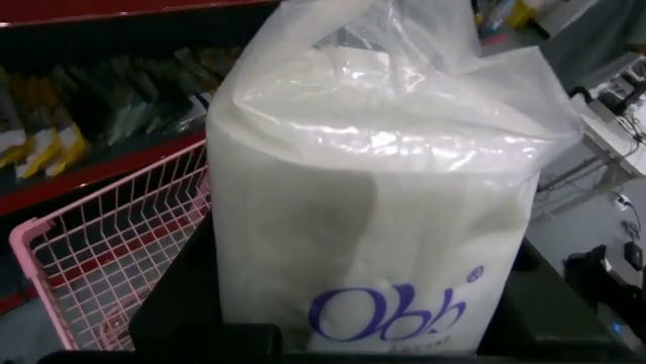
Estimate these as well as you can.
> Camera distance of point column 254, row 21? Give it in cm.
Point column 254, row 21 sits about 105.9 cm away.
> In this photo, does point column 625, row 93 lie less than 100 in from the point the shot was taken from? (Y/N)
Y
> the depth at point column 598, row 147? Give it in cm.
Depth: 125.9 cm.
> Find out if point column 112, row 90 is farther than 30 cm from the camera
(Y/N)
Y
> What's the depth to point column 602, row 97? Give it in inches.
Roughly 53.9 in.
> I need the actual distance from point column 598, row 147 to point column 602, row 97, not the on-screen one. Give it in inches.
About 10.7 in.
